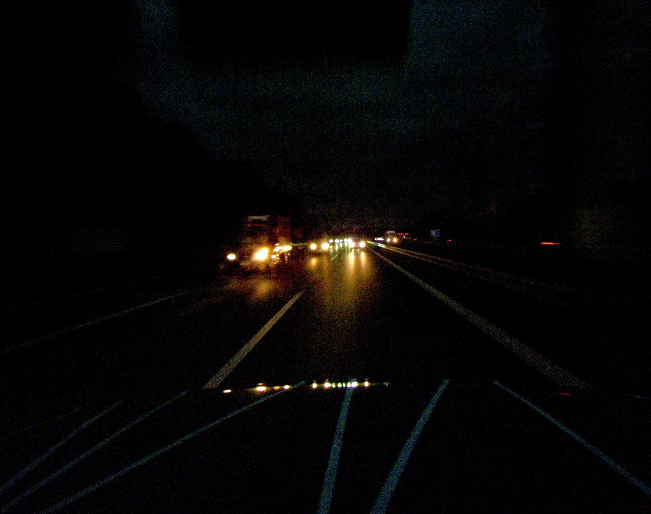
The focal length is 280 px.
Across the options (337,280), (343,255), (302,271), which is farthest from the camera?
(343,255)

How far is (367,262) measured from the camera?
17992 millimetres

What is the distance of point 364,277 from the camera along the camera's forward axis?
11539mm

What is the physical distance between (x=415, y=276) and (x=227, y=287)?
23.8ft

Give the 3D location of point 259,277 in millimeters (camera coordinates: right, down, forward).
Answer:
(-2922, 890, 13060)

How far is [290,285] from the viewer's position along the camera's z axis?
1034 cm

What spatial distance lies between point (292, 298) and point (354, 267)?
7549 mm

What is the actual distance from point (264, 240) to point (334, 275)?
4.89 m

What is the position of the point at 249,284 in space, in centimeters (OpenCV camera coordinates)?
(-288, 104, 1115)

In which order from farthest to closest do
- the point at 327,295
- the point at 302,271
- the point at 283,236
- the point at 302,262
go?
the point at 302,262, the point at 283,236, the point at 302,271, the point at 327,295

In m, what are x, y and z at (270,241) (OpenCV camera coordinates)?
(-2.77, -0.82, 14.60)

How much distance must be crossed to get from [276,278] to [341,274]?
2.85 m

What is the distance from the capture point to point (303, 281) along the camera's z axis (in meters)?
11.1

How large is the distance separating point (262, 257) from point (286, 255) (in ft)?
12.9

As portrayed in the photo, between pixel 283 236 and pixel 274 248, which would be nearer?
pixel 274 248

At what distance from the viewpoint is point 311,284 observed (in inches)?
406

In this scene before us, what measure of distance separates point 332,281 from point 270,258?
511cm

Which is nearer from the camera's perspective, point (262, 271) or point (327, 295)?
point (327, 295)

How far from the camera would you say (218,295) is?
29.6 feet

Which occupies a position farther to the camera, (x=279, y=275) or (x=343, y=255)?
(x=343, y=255)

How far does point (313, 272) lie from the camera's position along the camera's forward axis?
1375cm

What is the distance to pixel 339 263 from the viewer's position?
58.0ft

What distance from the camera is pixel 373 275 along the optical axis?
12.0 metres
